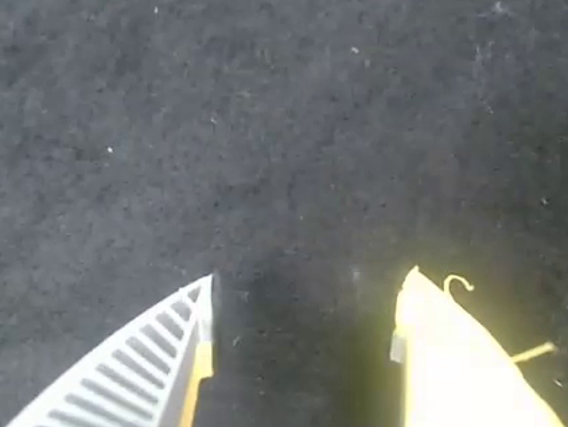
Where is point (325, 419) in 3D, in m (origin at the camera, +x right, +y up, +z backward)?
(0.010, -0.048, -0.143)

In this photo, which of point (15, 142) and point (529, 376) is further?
point (529, 376)

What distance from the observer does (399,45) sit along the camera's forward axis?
133 millimetres

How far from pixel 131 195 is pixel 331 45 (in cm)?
5.4

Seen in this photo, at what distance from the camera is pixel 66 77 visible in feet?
0.41

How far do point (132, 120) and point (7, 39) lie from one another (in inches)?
1.13

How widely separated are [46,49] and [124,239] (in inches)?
1.66

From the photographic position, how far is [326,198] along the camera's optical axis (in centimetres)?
13.6

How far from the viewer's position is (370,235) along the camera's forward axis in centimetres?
13.8

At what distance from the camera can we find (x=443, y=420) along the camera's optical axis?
0.281ft

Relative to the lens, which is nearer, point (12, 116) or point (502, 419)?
point (502, 419)

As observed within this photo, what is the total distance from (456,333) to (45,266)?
86 mm

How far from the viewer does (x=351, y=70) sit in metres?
0.13

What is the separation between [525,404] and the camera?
89 mm

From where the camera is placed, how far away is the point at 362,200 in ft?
0.45

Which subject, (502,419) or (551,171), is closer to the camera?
(502,419)

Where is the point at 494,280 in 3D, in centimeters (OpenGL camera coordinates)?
(4.9, -1.6, -14.3)
